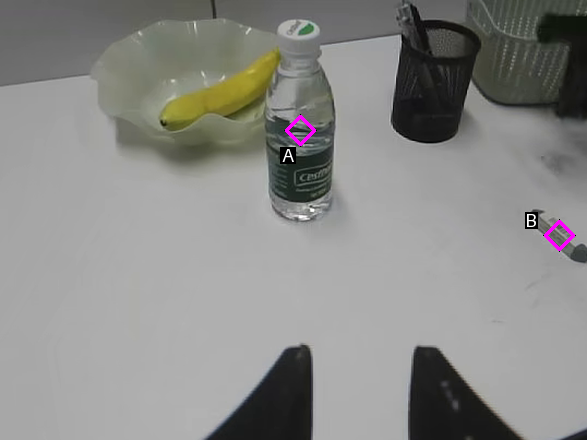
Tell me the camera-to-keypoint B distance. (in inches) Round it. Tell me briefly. Looks like 19 inches.
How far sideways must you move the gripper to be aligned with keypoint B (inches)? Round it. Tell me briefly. Approximately 7 inches right.
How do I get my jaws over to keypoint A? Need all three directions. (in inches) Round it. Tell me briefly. It's 2 inches left, 0 inches up and 13 inches forward.
